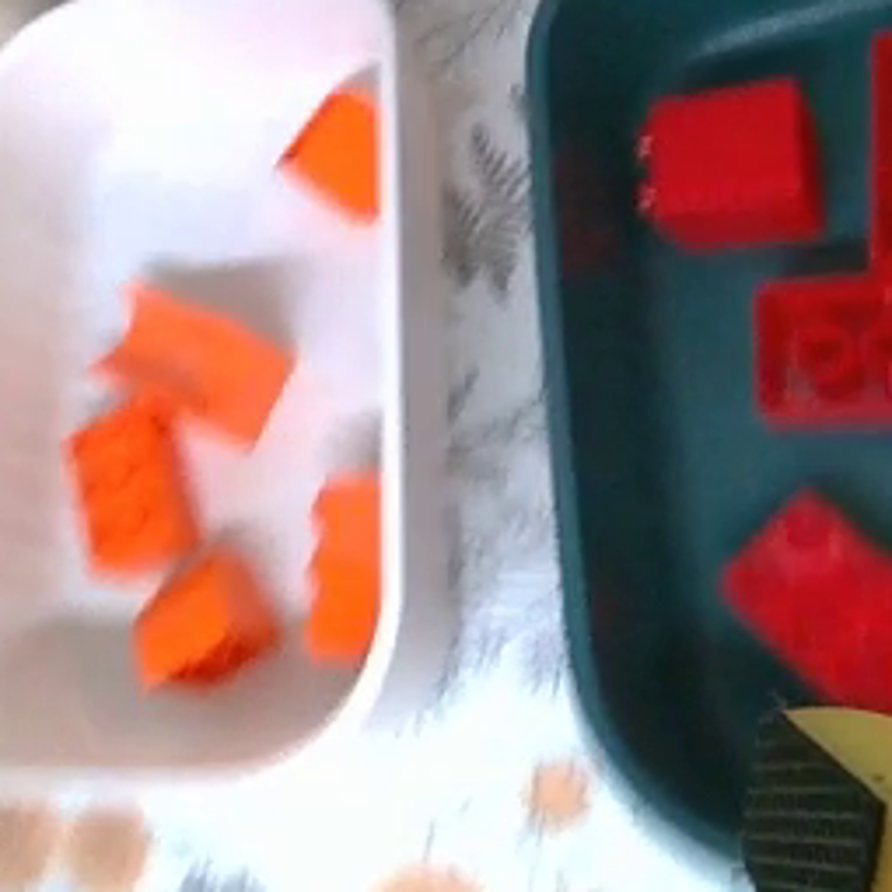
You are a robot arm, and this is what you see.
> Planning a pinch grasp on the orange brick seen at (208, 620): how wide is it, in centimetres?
Roughly 4.1 centimetres
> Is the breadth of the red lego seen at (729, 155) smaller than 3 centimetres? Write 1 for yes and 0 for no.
0
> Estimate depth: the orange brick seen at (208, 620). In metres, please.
Roughly 0.384 metres
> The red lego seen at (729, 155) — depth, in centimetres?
Roughly 35.7 centimetres
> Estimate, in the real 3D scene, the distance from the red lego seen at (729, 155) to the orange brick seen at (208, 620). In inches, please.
Roughly 7.5 inches
